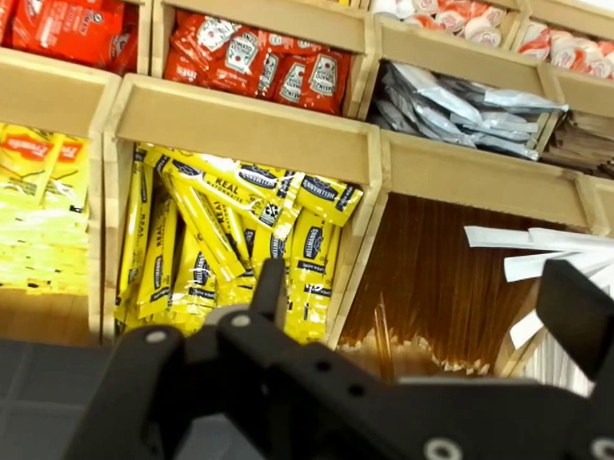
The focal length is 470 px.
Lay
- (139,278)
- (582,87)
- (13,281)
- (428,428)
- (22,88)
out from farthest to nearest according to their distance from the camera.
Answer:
(582,87), (13,281), (139,278), (22,88), (428,428)

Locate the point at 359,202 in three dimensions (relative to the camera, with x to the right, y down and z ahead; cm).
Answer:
(3.4, -1.8, 30.4)

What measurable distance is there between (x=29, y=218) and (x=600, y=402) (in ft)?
1.221

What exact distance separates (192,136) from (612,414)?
25.1 cm

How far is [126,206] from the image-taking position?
31.3 centimetres

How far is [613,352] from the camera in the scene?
94 mm

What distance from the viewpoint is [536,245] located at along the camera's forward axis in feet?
0.981

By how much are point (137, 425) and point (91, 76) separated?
0.280 metres

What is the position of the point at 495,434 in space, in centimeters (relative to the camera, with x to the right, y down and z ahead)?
(3.3, 3.6, 8.1)

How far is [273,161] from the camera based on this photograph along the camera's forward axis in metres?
0.284

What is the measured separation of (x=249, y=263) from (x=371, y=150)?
0.114 metres

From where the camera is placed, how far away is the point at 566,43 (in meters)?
0.489

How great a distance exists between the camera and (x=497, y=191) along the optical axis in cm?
31.6

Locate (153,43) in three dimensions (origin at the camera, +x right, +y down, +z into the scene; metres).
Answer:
(-0.113, -0.138, 0.351)

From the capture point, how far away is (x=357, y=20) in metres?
0.383

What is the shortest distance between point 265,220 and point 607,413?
0.829 ft

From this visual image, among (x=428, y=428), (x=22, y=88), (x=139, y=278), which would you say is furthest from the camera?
(x=139, y=278)

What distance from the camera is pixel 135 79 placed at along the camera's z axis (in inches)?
11.53

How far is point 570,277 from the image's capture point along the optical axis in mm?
139

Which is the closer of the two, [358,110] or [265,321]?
[265,321]

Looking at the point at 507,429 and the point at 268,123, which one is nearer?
the point at 507,429

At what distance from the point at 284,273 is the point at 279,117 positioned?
17.9cm

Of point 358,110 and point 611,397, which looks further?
point 358,110
